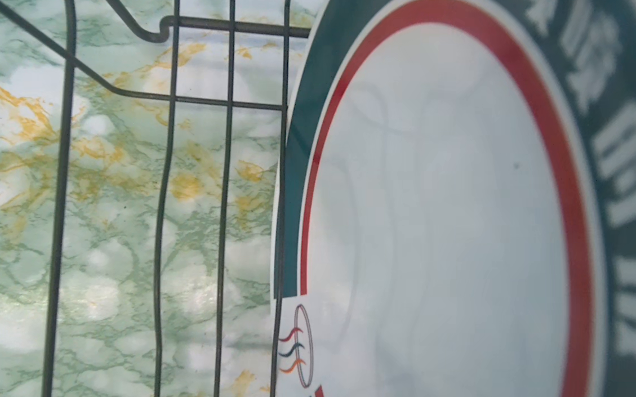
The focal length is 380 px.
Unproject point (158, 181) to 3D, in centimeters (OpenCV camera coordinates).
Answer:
(-8.5, -0.9, 19.7)

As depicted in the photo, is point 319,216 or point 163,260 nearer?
point 319,216

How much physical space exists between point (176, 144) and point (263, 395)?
0.13 metres

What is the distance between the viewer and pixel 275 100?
0.691ft

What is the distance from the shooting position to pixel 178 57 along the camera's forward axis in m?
0.20

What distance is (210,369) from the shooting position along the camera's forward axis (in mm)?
193

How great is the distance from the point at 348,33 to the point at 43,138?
163mm

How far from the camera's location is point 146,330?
190 millimetres

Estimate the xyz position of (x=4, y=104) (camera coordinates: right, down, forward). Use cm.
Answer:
(-16.3, -4.5, 18.8)

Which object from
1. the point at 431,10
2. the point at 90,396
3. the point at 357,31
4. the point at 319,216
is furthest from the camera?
the point at 90,396

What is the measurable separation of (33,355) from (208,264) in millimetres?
97

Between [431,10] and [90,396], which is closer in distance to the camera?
[431,10]

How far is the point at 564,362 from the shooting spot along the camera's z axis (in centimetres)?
6.7

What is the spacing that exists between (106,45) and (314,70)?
0.390 feet

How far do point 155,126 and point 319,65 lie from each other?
9.6 centimetres

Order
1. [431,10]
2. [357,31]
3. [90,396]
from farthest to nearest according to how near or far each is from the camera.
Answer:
[90,396] > [357,31] > [431,10]

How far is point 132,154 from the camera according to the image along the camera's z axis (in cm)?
19.6

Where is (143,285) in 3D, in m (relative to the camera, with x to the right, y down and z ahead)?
(-0.091, 0.043, 0.191)

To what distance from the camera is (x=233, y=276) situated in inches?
7.84

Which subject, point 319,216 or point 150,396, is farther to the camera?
point 150,396

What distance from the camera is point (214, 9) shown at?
0.686 ft

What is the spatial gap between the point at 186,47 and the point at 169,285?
0.12 meters

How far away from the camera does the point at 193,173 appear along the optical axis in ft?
0.66
